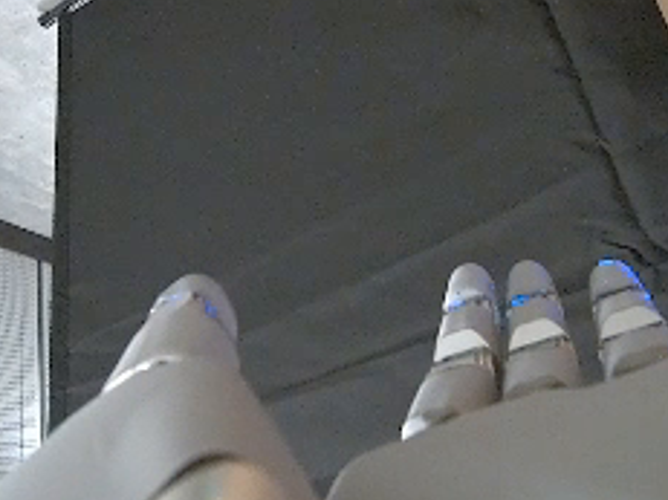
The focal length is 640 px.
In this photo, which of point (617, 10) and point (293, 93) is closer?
point (617, 10)

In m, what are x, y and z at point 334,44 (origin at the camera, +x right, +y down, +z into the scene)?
(0.002, -0.246, 0.826)

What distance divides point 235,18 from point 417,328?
520 mm

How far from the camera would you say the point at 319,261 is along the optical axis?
2.488ft

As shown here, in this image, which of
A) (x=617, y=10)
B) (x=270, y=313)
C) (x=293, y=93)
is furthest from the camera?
(x=293, y=93)

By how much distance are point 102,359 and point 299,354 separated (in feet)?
1.007

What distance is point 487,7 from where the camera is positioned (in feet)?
2.346

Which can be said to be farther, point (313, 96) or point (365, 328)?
point (313, 96)

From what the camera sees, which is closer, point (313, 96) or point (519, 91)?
point (519, 91)

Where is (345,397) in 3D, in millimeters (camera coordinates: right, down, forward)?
(14, 146, 701)

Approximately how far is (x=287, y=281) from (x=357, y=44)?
0.289 m

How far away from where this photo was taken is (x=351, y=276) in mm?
732

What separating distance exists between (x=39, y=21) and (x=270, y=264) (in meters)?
0.761

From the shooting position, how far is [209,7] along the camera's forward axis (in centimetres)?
97.1

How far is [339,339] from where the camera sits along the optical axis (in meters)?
0.721

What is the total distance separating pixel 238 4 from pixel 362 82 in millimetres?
273

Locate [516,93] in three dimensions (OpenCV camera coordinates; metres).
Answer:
(0.197, -0.155, 0.674)

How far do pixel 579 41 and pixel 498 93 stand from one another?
94 millimetres

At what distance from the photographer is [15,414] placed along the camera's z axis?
1.708 m

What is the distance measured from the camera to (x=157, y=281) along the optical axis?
87.9 centimetres

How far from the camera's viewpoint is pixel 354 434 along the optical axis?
0.686 meters

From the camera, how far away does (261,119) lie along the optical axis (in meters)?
0.859

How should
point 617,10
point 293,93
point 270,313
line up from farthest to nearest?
1. point 293,93
2. point 270,313
3. point 617,10
